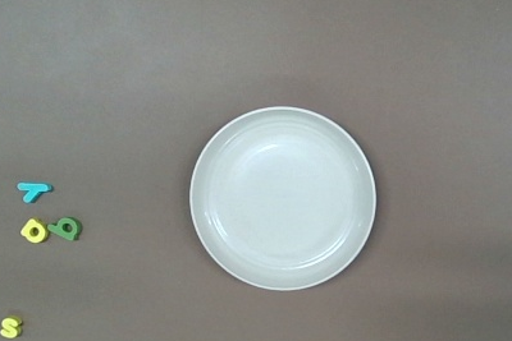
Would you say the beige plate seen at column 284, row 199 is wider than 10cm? Yes
